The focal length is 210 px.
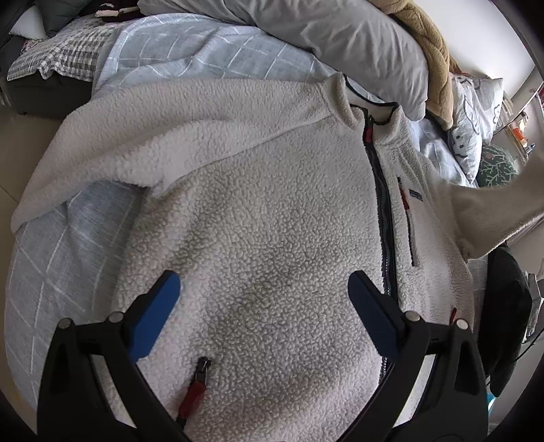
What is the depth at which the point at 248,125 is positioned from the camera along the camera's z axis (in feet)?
0.76

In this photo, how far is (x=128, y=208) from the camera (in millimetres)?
175

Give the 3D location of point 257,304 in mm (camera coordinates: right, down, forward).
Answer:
(-6, 68, 159)

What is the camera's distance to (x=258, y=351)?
0.477 feet

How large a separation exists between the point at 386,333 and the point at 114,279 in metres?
0.20

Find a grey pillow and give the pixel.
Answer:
[340, 37]

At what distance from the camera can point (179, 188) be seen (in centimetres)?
17.9

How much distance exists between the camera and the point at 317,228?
209 mm

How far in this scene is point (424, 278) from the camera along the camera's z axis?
0.26 meters

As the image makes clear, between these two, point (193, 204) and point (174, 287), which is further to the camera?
point (193, 204)

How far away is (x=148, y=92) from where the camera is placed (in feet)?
0.69

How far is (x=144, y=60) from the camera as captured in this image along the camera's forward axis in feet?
0.87

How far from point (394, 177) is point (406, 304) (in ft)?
0.67

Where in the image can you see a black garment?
(507, 306)

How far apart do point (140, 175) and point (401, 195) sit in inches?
13.94

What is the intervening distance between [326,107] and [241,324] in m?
0.33

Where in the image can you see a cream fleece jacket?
(279, 211)

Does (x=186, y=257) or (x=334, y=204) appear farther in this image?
(x=334, y=204)

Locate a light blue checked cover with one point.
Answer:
(68,245)

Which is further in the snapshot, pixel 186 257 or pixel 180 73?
pixel 180 73

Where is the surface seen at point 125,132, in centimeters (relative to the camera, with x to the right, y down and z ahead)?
(-16.6, -10.5, 19.3)
